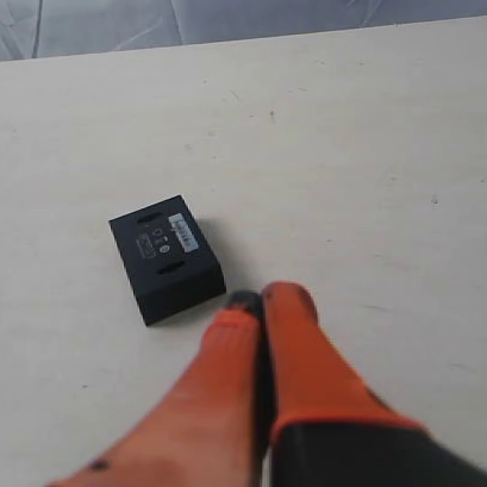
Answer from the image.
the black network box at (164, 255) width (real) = 5 cm
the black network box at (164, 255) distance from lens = 37 cm
